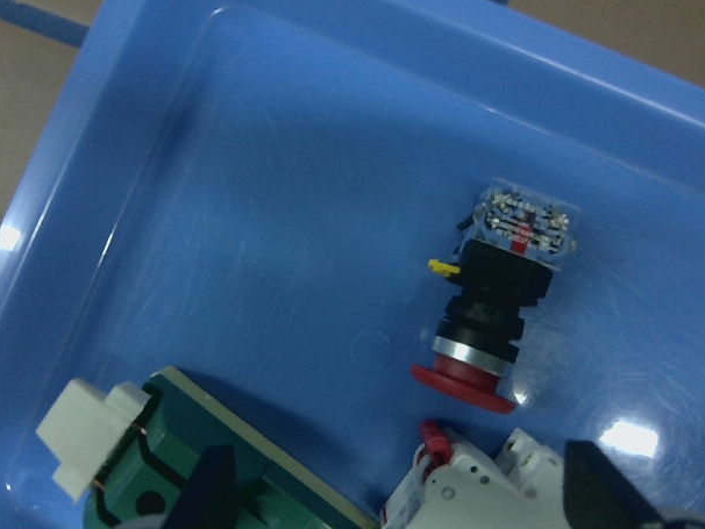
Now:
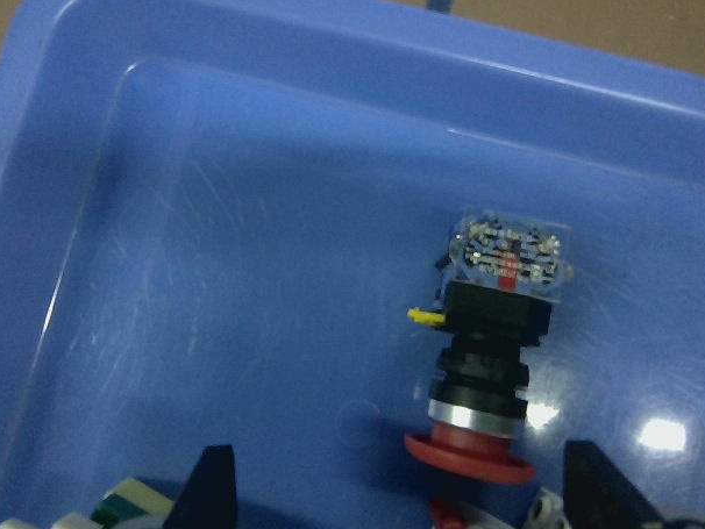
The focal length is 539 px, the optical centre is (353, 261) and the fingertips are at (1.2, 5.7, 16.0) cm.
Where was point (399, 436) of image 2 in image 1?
[404, 364]
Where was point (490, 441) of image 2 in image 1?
[482, 375]
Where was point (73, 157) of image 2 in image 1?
[155, 92]
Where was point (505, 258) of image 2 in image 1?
[520, 227]
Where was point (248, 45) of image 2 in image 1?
[324, 8]
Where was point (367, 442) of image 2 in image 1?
[375, 366]
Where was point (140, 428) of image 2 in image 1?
[183, 328]
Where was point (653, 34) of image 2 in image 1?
[684, 50]
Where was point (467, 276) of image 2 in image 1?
[484, 236]
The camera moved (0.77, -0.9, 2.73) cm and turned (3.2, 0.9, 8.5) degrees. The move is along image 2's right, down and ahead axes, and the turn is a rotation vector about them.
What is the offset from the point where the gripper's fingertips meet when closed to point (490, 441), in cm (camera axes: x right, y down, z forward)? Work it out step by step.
In image 1: (482, 375)
Lens distortion: small
With the camera's turn undone = (482, 375) rotated by (-3.2, -0.9, -8.5) degrees = (492, 386)
Parallax in y = 386 - 441 = -55 px
Pixels from centre = 386 - 261 = 125 px
Depth = (focal length · move down - pixels from centre · move ahead) / parallax = (539 · (-0.9) - 125 · 2.73) / (-55) = (-485.1 - 341.25) / (-55) = -826.35 / (-55) = 15.0 cm
Right of the camera = (x - centre x) · depth / focal length = (490 - 353) · 15.0 / 539 = 3.8 cm
Down from the camera = (y - centre y) · depth / focal length = (441 - 261) · 15.0 / 539 = 5.0 cm
Offset = (right, down, depth) - fingertips = (3.8, 5.0, 15.0) - (1.2, 5.7, 16.0) = (2.6, -0.7, -1.0) cm
Between the fingers? maybe
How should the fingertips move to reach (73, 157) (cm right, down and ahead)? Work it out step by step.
In image 1: (155, 92)
Lens distortion: small
With the camera's turn undone = (155, 92) rotated by (-3.2, -0.9, -8.5) degrees = (128, 155)
Parallax in x = 128 - 73 = 55 px
Pixels from centre = 128 - 353 = -225 px
Depth = (focal length · move right - pixels from centre · move ahead) / parallax = (539 · 0.77 - (-225) · 2.73) / 55 = (415.03 - (-614.25)) / 55 = 1029.28 / 55 = 18.7 cm
Right of the camera = (x - centre x) · depth / focal length = (73 - 353) · 18.7 / 539 = -9.7 cm
Down from the camera = (y - centre y) · depth / focal length = (157 - 261) · 18.7 / 539 = -3.6 cm
Offset = (right, down, depth) - fingertips = (-9.7, -3.6, 18.7) - (1.2, 5.7, 16.0) = (-10.9, -9.3, 2.7) cm
Between the fingers? no
